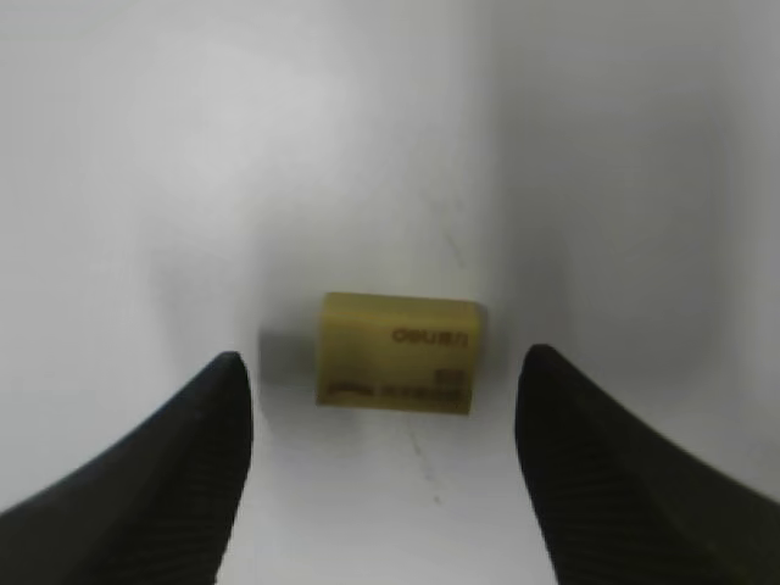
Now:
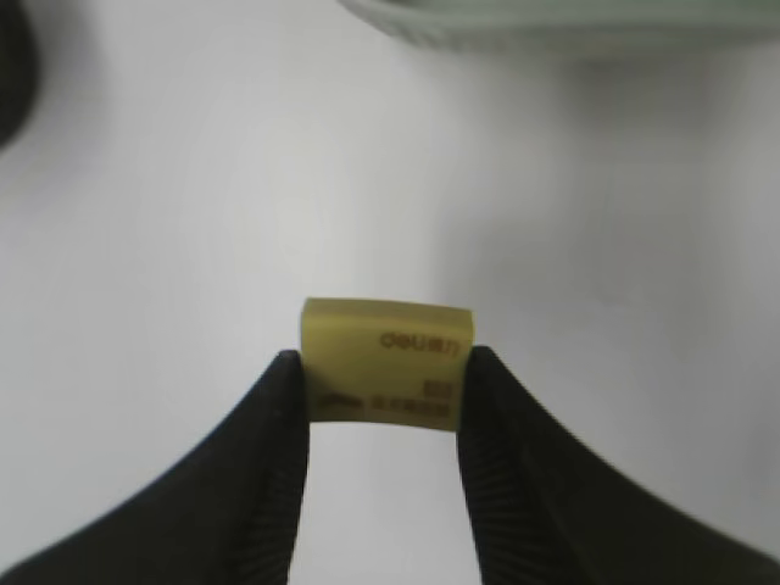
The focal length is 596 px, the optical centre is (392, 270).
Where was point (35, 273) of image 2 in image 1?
out of view
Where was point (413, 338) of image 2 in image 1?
moved
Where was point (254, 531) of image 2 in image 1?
on the gripper
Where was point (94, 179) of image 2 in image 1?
out of view
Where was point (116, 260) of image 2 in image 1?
out of view
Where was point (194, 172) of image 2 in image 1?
out of view
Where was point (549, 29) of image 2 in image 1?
out of view
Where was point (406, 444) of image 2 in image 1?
hidden
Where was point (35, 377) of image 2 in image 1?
out of view
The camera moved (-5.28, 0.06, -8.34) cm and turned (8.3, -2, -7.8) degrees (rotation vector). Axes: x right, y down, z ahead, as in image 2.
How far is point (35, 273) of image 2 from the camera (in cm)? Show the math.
Match in image 1: out of view, so can't triangulate
Estimated depth ≈ 21.1 cm
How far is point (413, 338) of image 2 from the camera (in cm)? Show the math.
Match in image 1: it moved, so can't triangulate
Estimated depth ≈ 10.3 cm
